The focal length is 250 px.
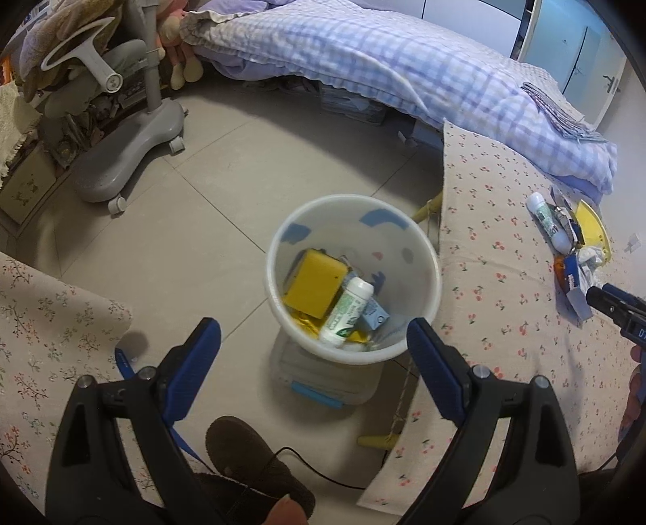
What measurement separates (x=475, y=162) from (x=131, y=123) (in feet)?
3.921

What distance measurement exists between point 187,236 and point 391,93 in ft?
2.122

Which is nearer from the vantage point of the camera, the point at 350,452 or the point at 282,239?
the point at 282,239

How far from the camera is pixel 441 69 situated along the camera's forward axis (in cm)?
39.9

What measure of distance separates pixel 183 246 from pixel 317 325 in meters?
0.442

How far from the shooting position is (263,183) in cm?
69.9

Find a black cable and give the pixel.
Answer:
(319,474)

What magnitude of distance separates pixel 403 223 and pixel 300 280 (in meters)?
0.151

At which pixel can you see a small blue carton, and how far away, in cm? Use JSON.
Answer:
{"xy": [374, 317], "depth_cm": 34.1}

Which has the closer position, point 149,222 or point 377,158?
point 149,222

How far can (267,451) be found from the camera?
0.347 meters

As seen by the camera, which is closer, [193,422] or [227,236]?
[193,422]

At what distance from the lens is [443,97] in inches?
16.88

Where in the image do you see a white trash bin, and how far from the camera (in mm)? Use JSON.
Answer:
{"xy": [428, 258], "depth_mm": 254}

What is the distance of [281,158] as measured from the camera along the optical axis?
2.464 ft

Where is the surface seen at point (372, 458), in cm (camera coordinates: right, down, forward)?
(12.2, 42.4, 37.9)

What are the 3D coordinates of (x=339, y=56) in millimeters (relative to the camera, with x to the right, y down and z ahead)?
(72, -542, 518)

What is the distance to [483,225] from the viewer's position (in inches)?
10.51

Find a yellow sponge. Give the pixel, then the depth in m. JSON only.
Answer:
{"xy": [315, 284], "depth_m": 0.330}

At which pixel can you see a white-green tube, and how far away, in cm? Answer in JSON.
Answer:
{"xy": [345, 311], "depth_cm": 31.5}

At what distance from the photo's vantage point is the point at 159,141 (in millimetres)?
726

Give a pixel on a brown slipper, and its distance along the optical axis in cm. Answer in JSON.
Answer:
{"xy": [250, 460], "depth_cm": 29.4}

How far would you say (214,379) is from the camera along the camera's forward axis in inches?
17.60
